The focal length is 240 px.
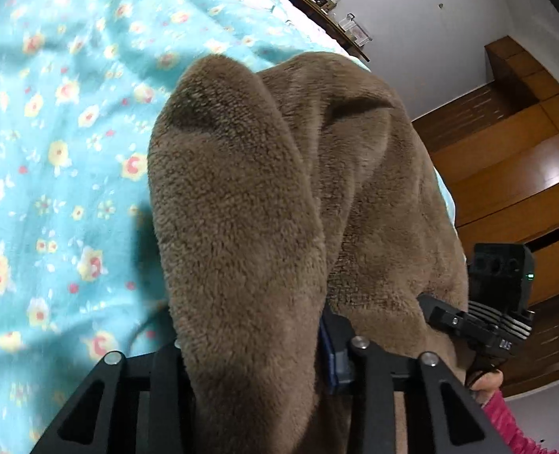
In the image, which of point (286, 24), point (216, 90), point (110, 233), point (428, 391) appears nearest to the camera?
point (428, 391)

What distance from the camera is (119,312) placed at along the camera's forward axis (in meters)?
0.089

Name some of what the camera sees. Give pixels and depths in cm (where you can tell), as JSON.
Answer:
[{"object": "brown fleece garment", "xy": [276, 210], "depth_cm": 7.4}, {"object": "wooden wardrobe", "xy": [520, 170]}, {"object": "floral bedspread", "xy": [47, 163]}]

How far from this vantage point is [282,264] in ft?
0.237

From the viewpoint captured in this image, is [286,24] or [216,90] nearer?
[216,90]

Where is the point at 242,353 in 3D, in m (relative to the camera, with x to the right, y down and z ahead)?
(-0.010, 0.035, 0.060)

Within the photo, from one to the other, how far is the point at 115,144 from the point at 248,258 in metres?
0.111

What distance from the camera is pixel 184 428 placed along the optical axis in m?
0.042

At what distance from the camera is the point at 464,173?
5.316 ft

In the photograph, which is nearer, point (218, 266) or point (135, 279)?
point (218, 266)

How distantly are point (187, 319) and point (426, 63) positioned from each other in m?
3.127

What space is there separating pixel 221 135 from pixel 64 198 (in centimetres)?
8.6

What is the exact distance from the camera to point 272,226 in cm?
7.3

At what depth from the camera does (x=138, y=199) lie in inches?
4.50

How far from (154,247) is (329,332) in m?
0.094

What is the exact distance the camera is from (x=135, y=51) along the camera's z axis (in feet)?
0.409

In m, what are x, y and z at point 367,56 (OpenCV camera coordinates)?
(0.944, -1.798, 1.953)

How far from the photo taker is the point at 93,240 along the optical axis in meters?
0.089
